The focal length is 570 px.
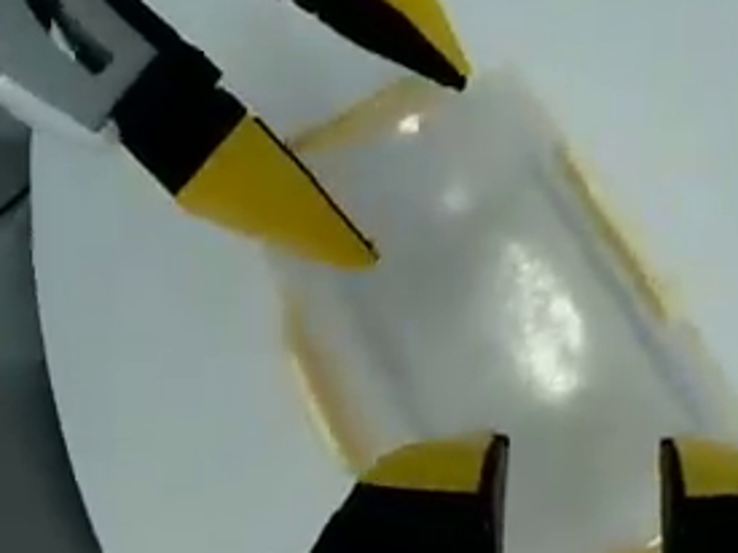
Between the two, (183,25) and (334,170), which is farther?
(183,25)

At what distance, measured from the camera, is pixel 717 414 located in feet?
0.631

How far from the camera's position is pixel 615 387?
21.2 cm

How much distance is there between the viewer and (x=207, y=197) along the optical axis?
4.59 inches

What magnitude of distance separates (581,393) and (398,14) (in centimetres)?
16.2

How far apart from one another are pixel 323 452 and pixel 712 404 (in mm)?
170

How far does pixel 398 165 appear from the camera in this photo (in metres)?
0.274

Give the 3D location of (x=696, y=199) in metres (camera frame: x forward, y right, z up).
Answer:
(0.214, 0.140, 0.031)

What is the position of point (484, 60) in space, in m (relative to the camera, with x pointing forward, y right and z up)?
(0.271, 0.056, 0.110)

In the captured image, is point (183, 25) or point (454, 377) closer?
point (454, 377)

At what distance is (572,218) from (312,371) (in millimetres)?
139

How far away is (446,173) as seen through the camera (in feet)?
0.864

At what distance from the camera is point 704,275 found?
0.677ft

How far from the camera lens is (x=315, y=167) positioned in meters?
0.292

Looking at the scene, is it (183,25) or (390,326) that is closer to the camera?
(390,326)

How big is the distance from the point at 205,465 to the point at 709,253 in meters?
0.263

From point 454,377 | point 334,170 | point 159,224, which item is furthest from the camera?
point 159,224

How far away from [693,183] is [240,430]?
0.245 meters

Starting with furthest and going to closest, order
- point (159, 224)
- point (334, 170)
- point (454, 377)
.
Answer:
1. point (159, 224)
2. point (334, 170)
3. point (454, 377)

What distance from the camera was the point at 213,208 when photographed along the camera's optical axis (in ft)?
0.388

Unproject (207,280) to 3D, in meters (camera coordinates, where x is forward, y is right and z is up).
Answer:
(0.302, -0.088, -0.004)

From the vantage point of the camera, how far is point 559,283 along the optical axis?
231 mm

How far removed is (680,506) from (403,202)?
0.203m
